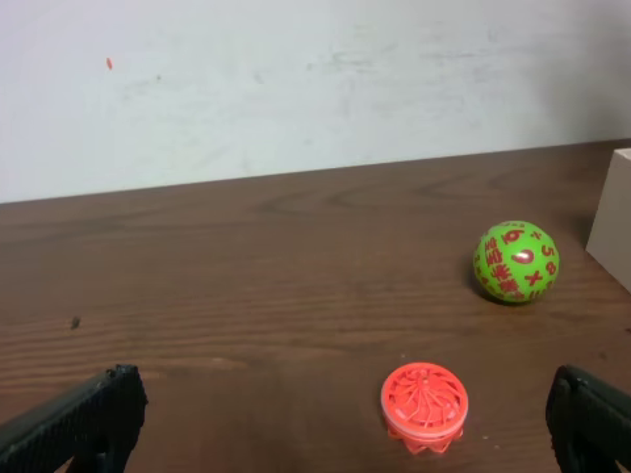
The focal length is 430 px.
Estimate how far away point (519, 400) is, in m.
0.279
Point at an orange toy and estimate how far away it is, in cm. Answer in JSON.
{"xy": [423, 393], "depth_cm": 26.0}
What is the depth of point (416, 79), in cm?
55.0
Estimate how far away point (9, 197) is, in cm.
58.0
